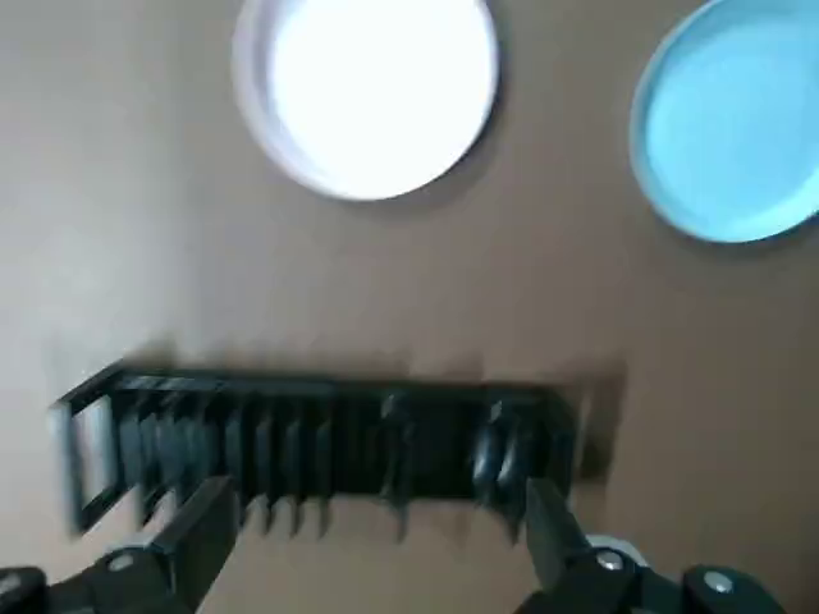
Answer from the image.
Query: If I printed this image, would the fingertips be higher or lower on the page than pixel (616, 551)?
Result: Higher.
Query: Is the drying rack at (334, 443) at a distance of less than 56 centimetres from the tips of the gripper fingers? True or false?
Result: True.
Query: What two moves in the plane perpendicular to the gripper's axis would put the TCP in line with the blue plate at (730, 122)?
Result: Right: 26.0 centimetres, up: 17.5 centimetres.
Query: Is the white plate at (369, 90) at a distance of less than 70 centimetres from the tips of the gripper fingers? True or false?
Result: True.
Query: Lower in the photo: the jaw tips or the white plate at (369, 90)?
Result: The jaw tips.
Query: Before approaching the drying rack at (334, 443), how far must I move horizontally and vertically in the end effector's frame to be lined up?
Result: Left: 5.9 centimetres, down: 9.4 centimetres.
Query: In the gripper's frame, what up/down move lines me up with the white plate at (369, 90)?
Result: Up: 19.6 centimetres.
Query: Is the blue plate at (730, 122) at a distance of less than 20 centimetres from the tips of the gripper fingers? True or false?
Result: False.
